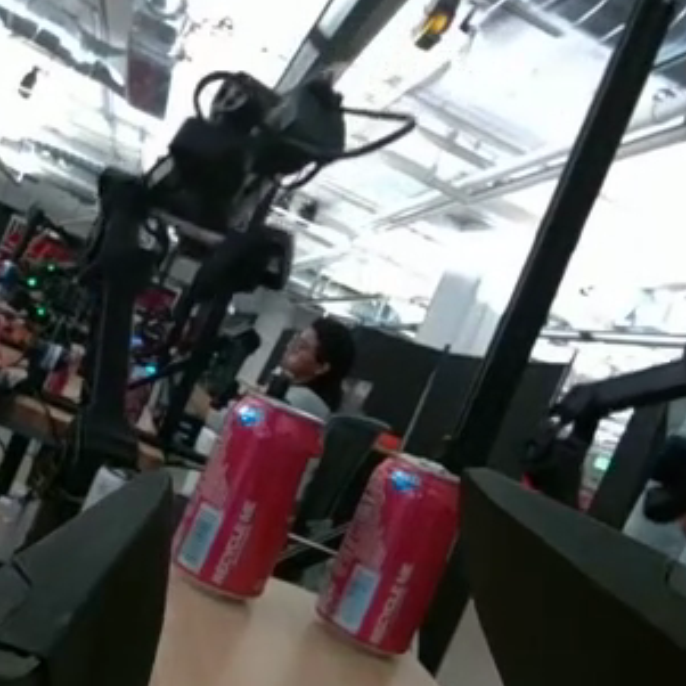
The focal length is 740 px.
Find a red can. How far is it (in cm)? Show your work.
Pixel: (238, 518)
Endpoints: (208, 589), (287, 407)
Size in the image = sqrt((287 - 208)**2 + (589 - 407)**2) = 198 px
Actual size ~ 12.0 cm
Depth = focal length * actual size / size in the image = 740 * 12.0 / 198 = 44.8 cm
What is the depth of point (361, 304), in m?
5.19
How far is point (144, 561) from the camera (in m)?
0.09
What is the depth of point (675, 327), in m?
4.73
